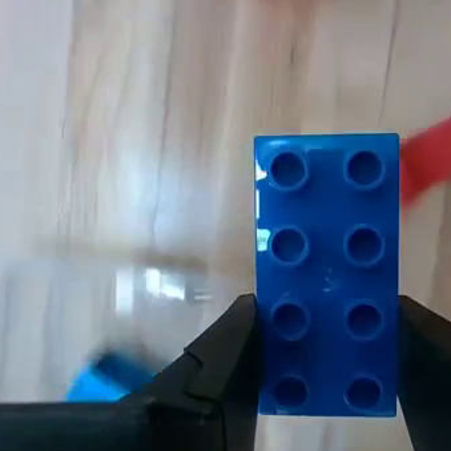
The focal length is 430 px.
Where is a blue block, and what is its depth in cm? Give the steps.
Pixel: (327, 213)
Edge pixels: (326, 136), (326, 415)
Span in the image = 415 − 136 = 279 px
Real span ≈ 6.0 cm
Distance from the camera = focal length × real span ÷ span in the image = 430 × 6.0 ÷ 279 = 9.2 cm
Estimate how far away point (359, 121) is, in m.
0.244
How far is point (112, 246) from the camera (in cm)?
24.2
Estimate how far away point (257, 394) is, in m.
0.089
